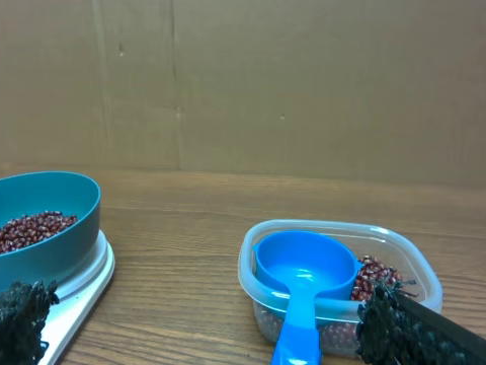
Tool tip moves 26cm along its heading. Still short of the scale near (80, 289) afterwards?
No.
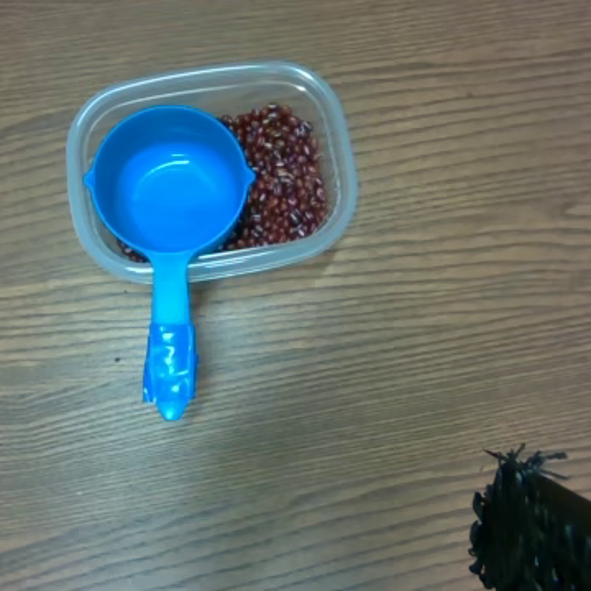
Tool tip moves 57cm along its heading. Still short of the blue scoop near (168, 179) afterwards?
No.
